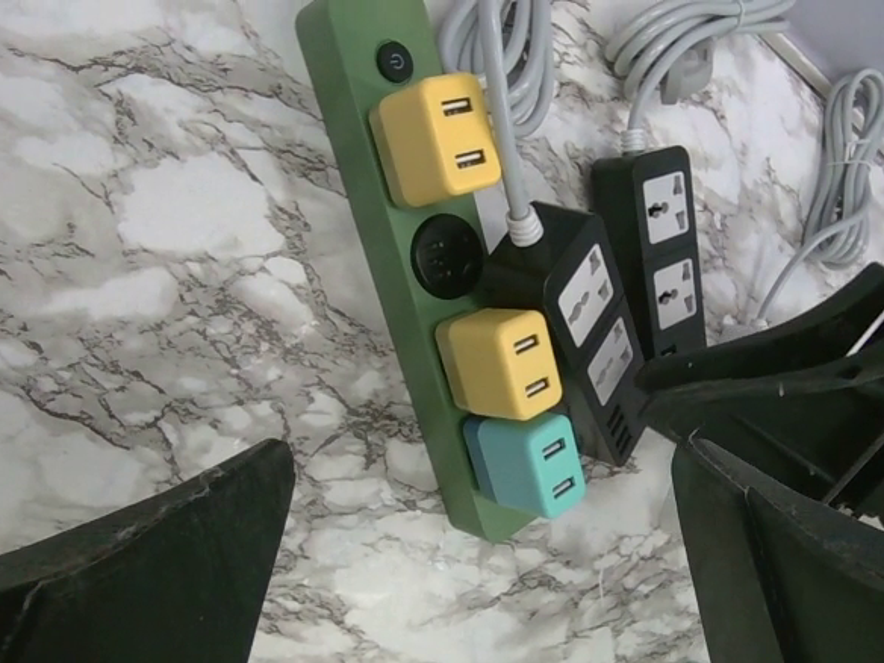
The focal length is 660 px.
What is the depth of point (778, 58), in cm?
50.2
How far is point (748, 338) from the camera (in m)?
0.30
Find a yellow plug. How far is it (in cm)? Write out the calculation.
Pixel: (429, 121)
Endpoints: (419, 81), (451, 197)
Span in the image = √((451 − 419)² + (197 − 81)²) = 120 px
True span ≈ 3.9 cm
Depth = focal length × true span ÷ span in the image = 660 × 3.9 ÷ 120 = 21.4 cm
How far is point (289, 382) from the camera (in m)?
0.27
